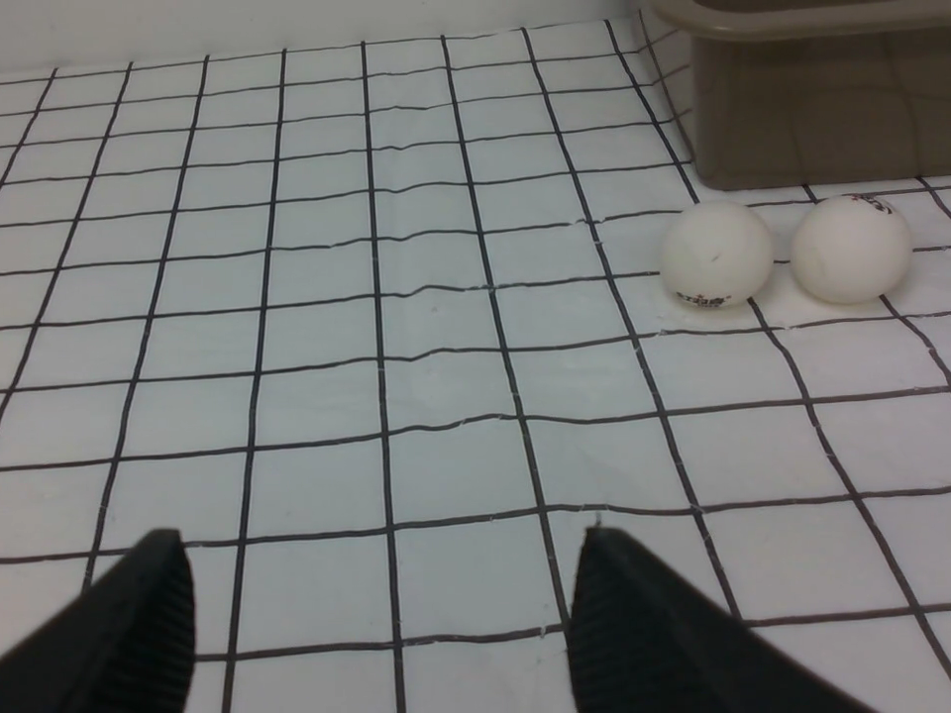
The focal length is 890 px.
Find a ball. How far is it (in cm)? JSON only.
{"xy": [850, 246], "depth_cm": 31.7}
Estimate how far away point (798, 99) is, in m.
0.36
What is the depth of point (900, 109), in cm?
36.0
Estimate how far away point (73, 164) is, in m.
0.47
